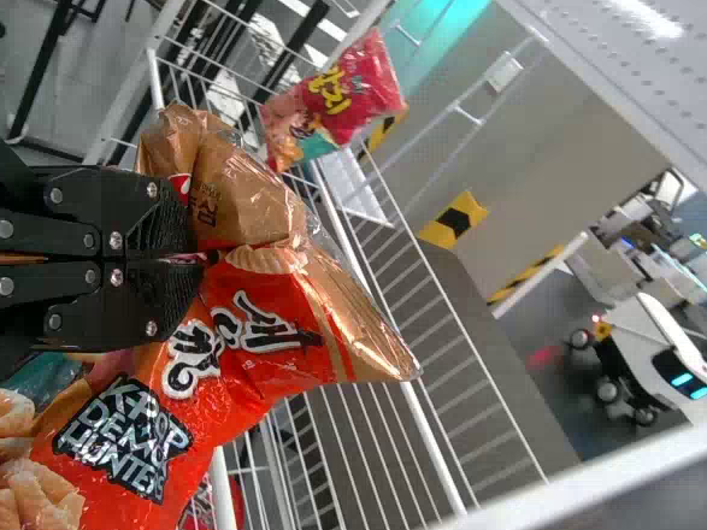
quick q: point column 641, row 171 under 0.8 m from the cam? Answer yes or no. -> No.
depth of point column 523, row 275
Answer in meters. Tell me briefly. -> 2.32 m from the camera.
Taking point column 608, row 464 as the closer one, how much farther is point column 512, row 370? Answer in meters. Tell me briefly. -> Estimated 0.78 m.
How far is point column 625, row 429 from where the picture was taken? Answer in meters. Tell me briefly. -> I'd say 3.50 m.
Camera distance of point column 296, row 131? Answer in meters. Tell me briefly. -> 0.66 m from the camera.
Could you tell me how far apart point column 296, row 131 and point column 608, row 464 really are? Answer in meters. Tell me briefly. -> Just about 0.53 m.
Quick one: depth of point column 596, row 180? Answer in meters. Tell me briefly. -> 1.85 m.
Could you tell me how far apart point column 523, row 275 and point column 512, row 370 really are? Answer in meters. Tell me briefly. -> They're about 1.27 m apart.
